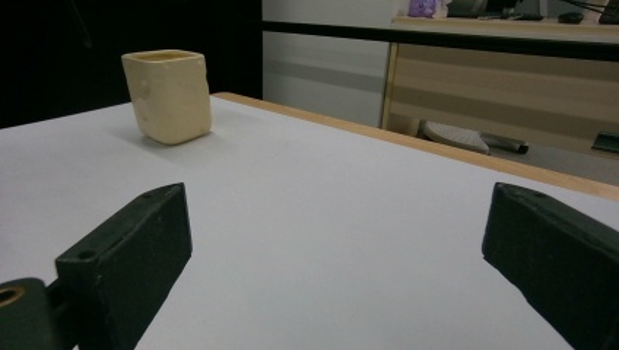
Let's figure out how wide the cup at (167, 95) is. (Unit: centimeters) 10.1 cm
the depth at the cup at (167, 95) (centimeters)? 38.9 cm
